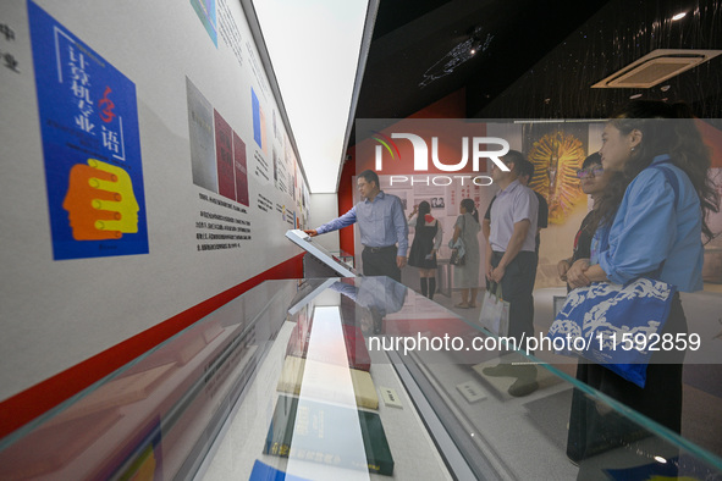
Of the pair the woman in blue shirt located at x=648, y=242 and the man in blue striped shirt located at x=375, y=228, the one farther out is the man in blue striped shirt.
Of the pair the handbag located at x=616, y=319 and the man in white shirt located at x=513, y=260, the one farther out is the man in white shirt.
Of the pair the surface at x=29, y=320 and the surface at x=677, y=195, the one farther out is the surface at x=677, y=195.
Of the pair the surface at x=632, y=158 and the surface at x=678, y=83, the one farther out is the surface at x=678, y=83.
